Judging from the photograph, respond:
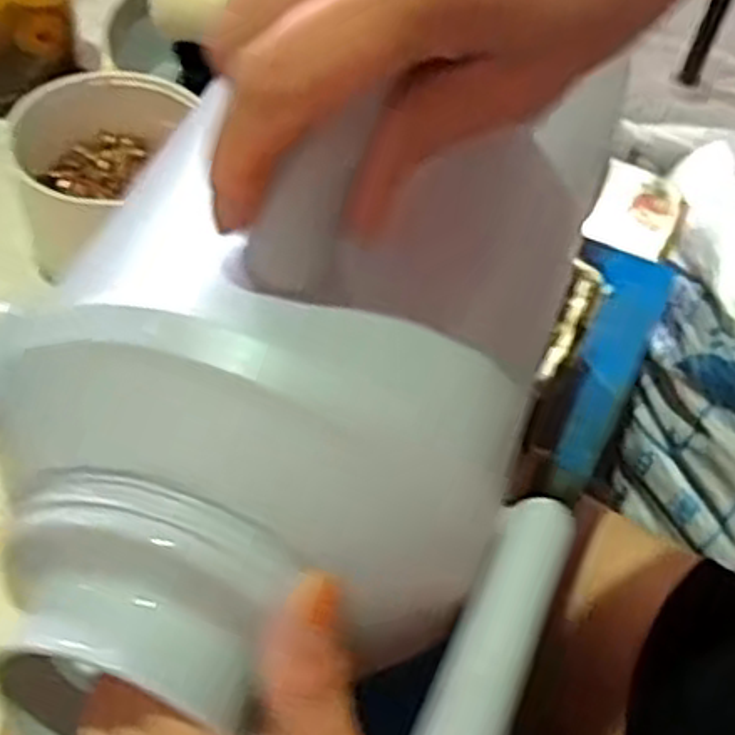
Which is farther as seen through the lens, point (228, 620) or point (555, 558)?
point (555, 558)

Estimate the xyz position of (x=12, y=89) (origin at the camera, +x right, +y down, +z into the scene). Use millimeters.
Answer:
(-228, -177, 672)

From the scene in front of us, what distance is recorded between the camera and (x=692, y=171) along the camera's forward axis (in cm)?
80.4

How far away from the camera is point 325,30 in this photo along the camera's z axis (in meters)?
0.219

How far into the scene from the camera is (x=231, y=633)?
0.251 m

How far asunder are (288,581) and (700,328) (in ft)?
1.745

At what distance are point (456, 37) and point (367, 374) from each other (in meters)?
0.085

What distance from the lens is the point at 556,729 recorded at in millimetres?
658

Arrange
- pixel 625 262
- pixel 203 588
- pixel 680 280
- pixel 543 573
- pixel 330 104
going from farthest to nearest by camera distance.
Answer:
pixel 680 280, pixel 625 262, pixel 543 573, pixel 203 588, pixel 330 104

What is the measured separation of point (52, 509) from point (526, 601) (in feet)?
0.442

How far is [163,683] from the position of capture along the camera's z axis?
0.792 ft

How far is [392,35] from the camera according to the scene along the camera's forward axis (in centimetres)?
21.8

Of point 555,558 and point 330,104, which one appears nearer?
point 330,104

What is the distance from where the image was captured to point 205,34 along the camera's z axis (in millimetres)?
663

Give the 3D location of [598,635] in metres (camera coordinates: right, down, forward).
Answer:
(0.142, 0.165, 0.636)

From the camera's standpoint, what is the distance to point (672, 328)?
758 millimetres

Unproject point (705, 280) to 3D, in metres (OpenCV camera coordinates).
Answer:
(0.227, -0.057, 0.717)

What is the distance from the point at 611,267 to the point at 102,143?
309 millimetres

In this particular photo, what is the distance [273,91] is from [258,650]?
131 mm

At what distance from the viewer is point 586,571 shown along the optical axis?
0.658 m

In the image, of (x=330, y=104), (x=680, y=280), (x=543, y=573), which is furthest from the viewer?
(x=680, y=280)
